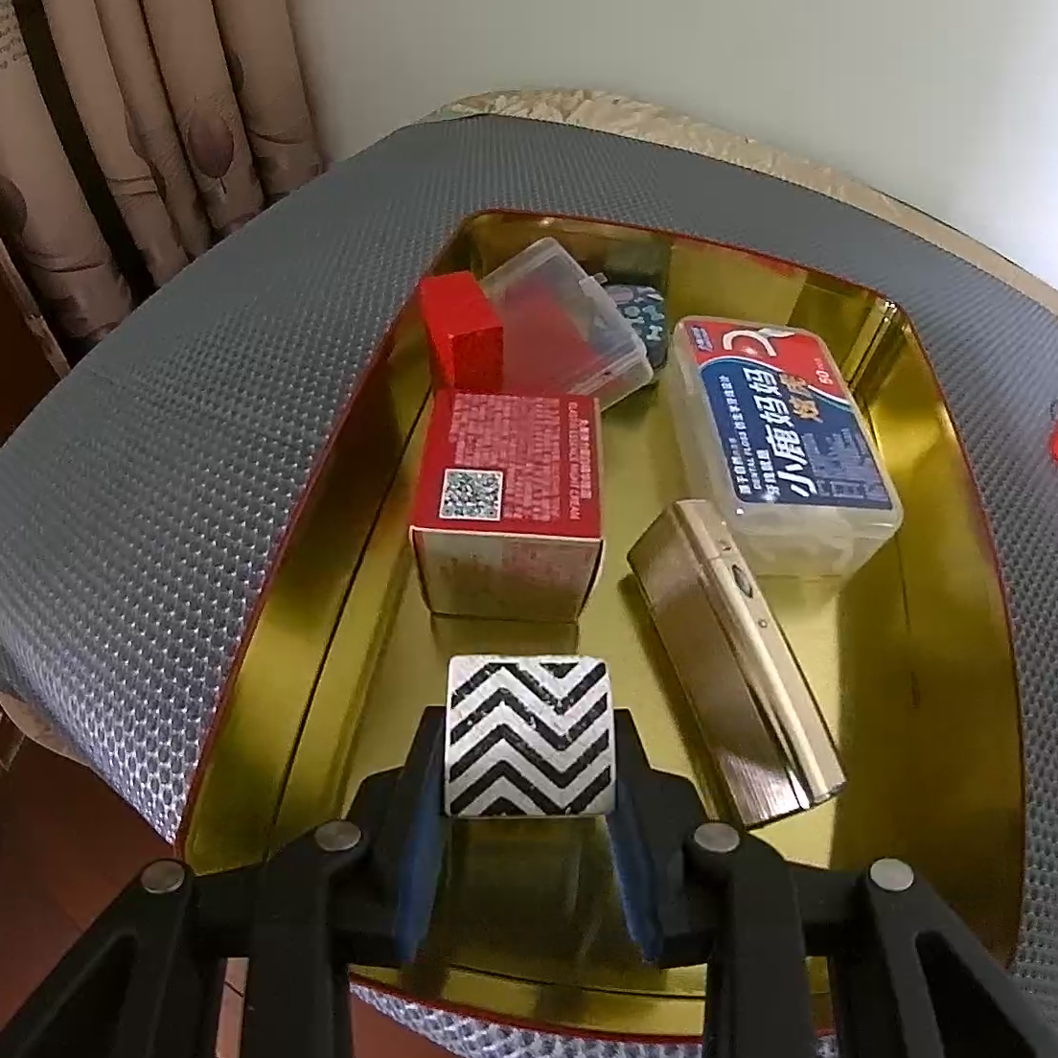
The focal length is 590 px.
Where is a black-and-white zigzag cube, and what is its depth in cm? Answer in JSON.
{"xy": [531, 735], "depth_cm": 9.6}
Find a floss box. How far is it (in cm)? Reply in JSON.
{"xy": [785, 443], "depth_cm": 15.2}
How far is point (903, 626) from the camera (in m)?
0.16
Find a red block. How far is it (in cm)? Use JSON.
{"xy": [464, 347], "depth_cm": 13.6}
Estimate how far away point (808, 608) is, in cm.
16.8
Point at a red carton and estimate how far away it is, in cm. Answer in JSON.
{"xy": [512, 491], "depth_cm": 12.7}
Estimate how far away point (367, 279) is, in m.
0.25
